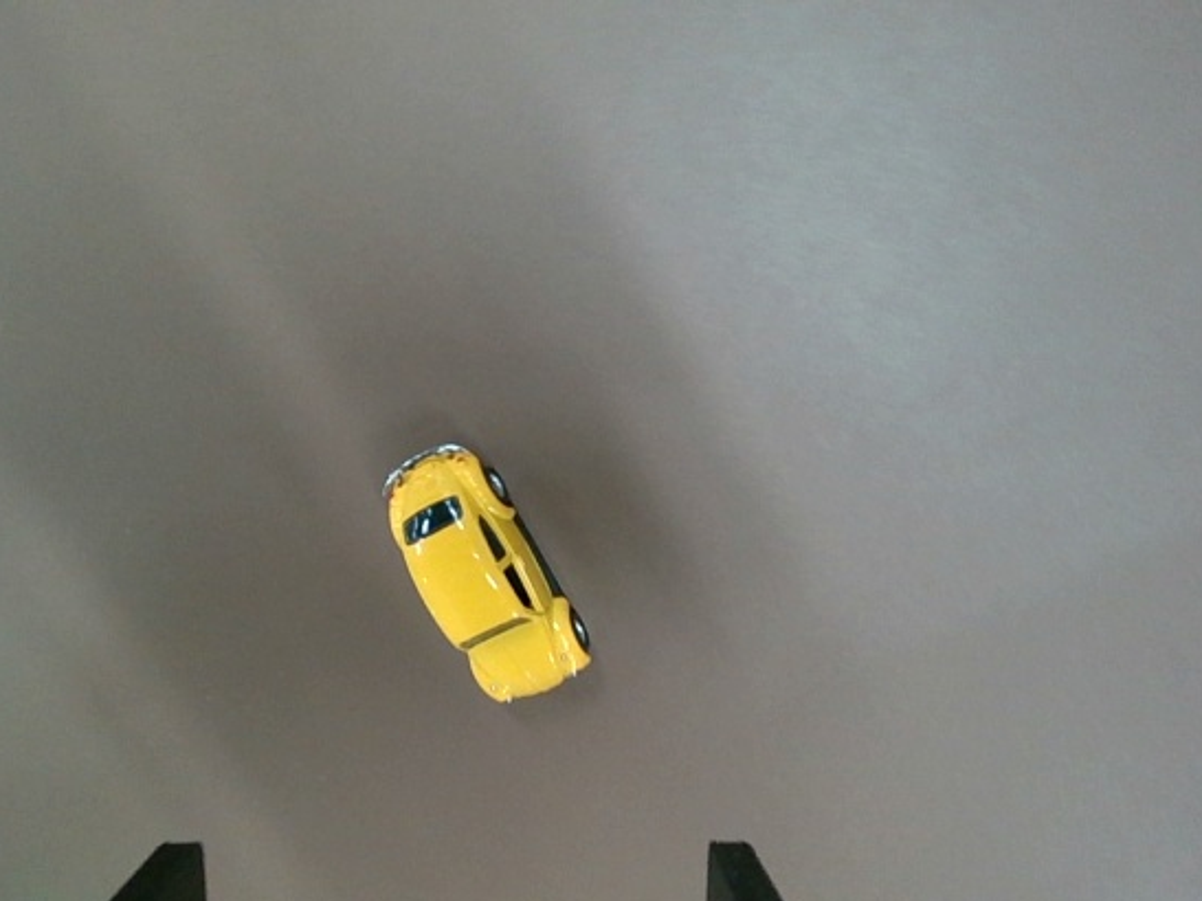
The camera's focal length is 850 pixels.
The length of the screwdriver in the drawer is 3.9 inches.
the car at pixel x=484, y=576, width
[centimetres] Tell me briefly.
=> Approximately 5.1 centimeters.
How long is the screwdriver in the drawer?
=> 3.9 inches
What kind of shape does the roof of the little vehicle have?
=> It has a smooth, rounded shape that curves down towards the ends.
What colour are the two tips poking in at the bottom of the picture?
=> Black or very dark grey
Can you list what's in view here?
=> There is a yellow toy car on a plain greyish surface, with two dark gripper tips at the bottom edge.
